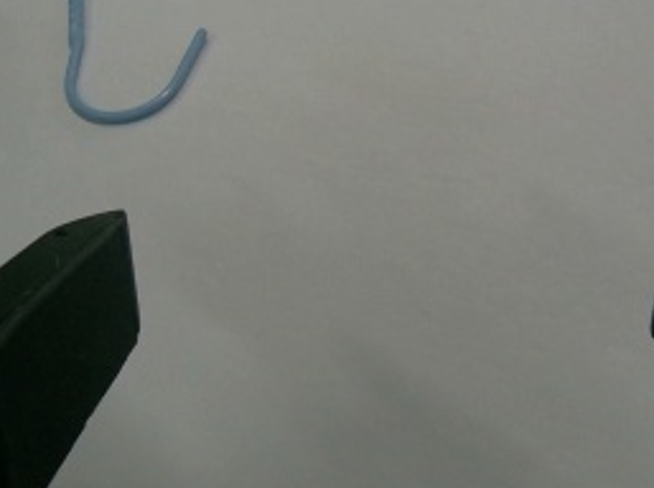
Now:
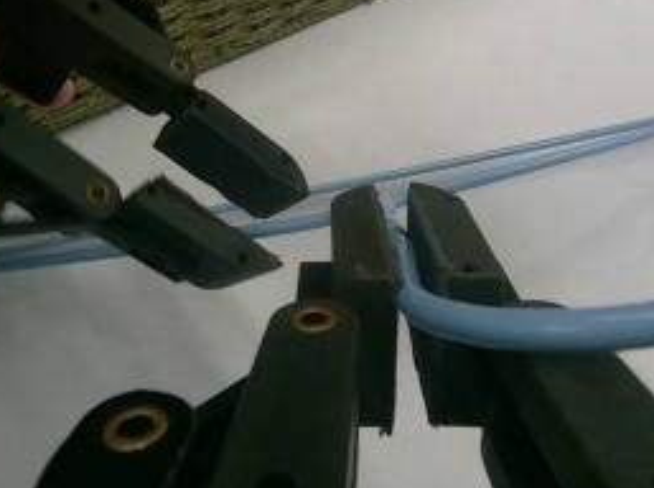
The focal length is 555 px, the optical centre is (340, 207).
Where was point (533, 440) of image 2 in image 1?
on the gripper
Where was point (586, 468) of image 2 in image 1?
on the gripper
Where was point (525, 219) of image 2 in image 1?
out of view
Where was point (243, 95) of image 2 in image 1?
out of view
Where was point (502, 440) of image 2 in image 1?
on the gripper
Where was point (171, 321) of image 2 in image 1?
out of view
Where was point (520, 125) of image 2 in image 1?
out of view
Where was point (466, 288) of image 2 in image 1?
on the gripper
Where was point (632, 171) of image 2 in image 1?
out of view
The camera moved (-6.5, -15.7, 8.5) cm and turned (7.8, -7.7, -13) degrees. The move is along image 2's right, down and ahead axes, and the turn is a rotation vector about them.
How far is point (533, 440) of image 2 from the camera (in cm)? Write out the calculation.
Match in image 1: it moves with the camera, so can't triangulate
Depth ≈ 5.9 cm
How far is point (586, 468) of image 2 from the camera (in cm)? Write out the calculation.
Match in image 1: it moves with the camera, so can't triangulate
Depth ≈ 4.8 cm
